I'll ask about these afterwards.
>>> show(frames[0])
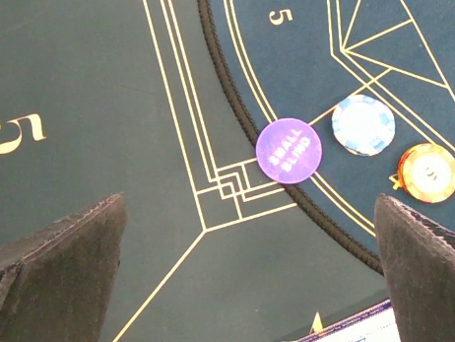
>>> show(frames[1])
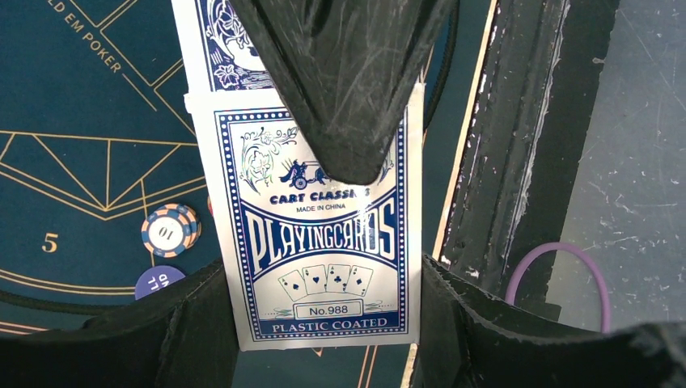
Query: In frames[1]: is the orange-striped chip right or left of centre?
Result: left
